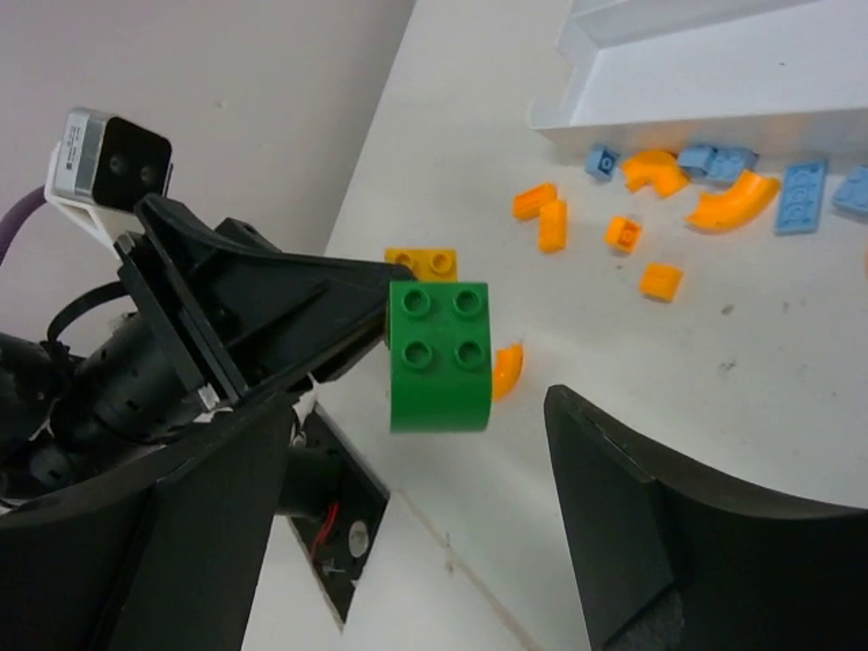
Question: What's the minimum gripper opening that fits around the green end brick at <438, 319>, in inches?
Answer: 1.2 in wide.

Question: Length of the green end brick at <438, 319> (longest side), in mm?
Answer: Probably 46 mm.

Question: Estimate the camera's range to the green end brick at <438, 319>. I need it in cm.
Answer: The camera is 16.5 cm from the green end brick at <438, 319>.

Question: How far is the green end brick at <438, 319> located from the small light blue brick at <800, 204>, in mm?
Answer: I get 178 mm.

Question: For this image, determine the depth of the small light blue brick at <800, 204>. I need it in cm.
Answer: Roughly 23.0 cm from the viewpoint.

